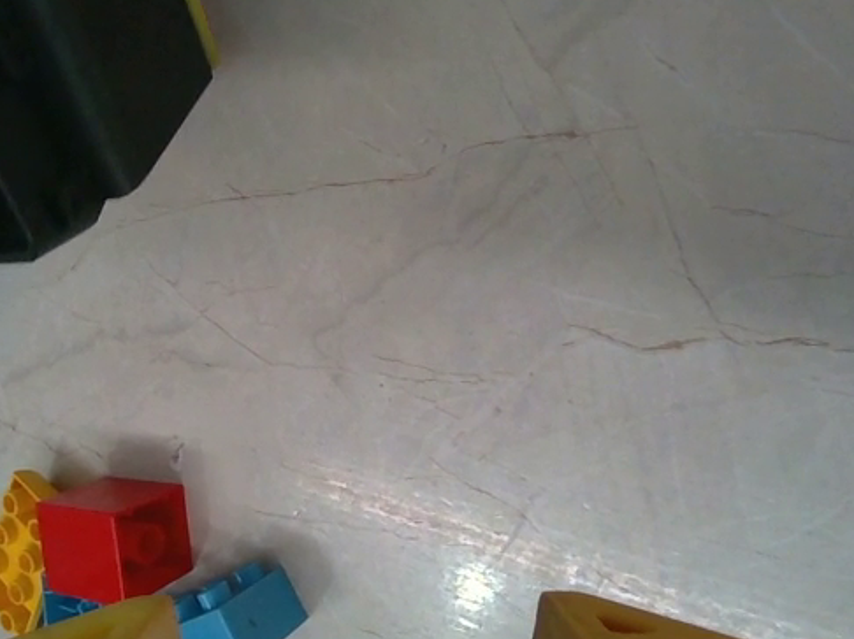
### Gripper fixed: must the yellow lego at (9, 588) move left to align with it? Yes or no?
No

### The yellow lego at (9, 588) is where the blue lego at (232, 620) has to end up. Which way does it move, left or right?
left

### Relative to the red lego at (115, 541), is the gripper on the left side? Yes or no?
No

